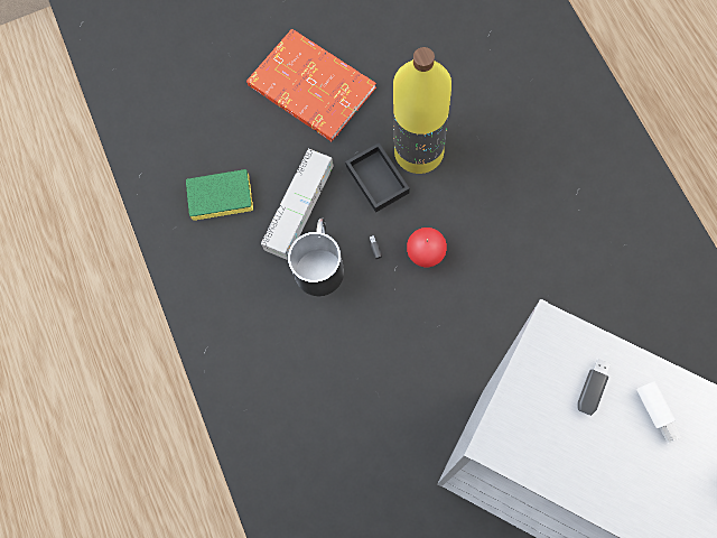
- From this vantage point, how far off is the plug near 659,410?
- Relative to the camera, the plug near 659,410 sits at a depth of 0.74 m.
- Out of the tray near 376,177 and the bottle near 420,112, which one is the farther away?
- Of the tray near 376,177 and the bottle near 420,112, the camera is farther from the tray.
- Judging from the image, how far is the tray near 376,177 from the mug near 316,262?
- As the crow flies, the tray near 376,177 to the mug near 316,262 is 0.19 m.
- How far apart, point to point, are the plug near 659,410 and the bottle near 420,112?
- Measured in 3D, the distance from the plug near 659,410 to the bottle near 420,112 is 0.64 m.
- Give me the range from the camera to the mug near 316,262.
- Measured from the camera, the mug near 316,262 is 1.42 m away.
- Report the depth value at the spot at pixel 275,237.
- Looking through the camera, the spot at pixel 275,237 is about 1.40 m away.
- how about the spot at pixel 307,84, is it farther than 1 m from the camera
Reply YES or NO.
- YES
